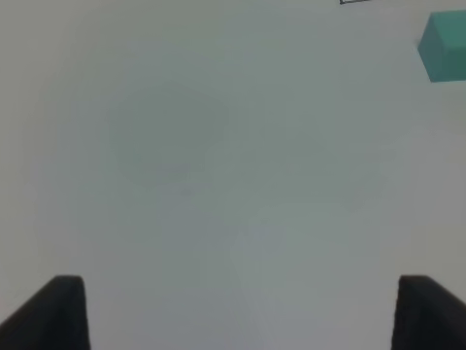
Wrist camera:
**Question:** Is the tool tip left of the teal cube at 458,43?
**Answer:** Yes

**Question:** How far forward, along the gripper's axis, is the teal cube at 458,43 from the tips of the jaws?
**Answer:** Approx. 0.353 meters.

